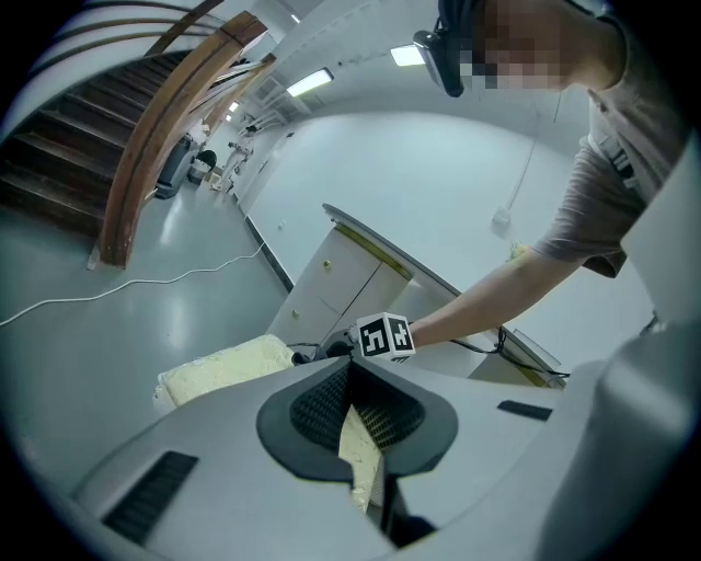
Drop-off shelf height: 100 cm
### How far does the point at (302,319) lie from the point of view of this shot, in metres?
about 0.60 m

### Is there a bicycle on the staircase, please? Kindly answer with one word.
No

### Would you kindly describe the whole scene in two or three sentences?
The camera looks past a dark, textured gripper into a bright room with pale walls, a grey floor and ceiling lights. On the right, a person in a short-sleeved top with a device on their head reaches towards a cube with black-and-white markers, near a white cabinet. A curved wooden staircase is on the left, a white cable runs across the floor, and a pale yellow item lies behind the gripper.

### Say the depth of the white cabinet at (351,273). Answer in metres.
about 0.53 m

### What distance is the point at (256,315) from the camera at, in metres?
about 0.94 m

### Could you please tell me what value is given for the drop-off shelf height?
The drop-off shelf height is given as 100 cm.

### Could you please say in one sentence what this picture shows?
A fisheye view from a gripper shows its dark jaws in front, a person reaching in from the right, and a room with a white cabinet and a wooden staircase.

